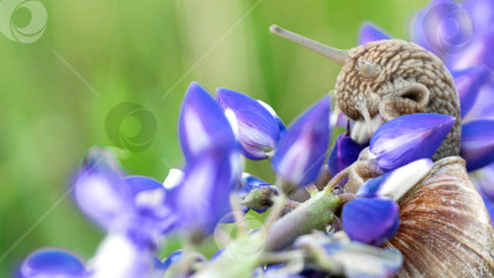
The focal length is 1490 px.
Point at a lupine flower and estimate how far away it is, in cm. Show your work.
Pixel: (253, 123)
Edge pixels: (228, 90), (273, 151)
Apparent size = sqrt((273 - 228)^2 + (151 - 90)^2) = 76 px
Real size: about 1.2 cm
Distance = focal length * real size / apparent size = 1490 * 1.2 / 76 = 23.5 cm
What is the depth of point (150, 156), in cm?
38.3
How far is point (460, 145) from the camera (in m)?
0.257
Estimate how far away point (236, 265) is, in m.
0.193
